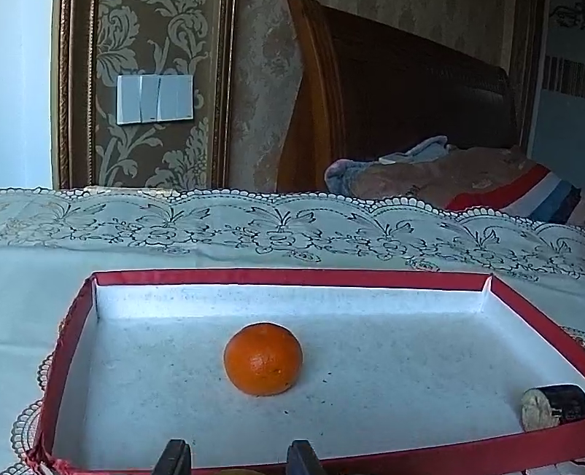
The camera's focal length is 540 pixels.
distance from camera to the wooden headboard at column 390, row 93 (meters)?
1.56 m
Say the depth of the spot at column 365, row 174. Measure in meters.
1.27 m
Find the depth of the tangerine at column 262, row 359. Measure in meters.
0.29 m
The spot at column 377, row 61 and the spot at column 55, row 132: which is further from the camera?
The spot at column 377, row 61
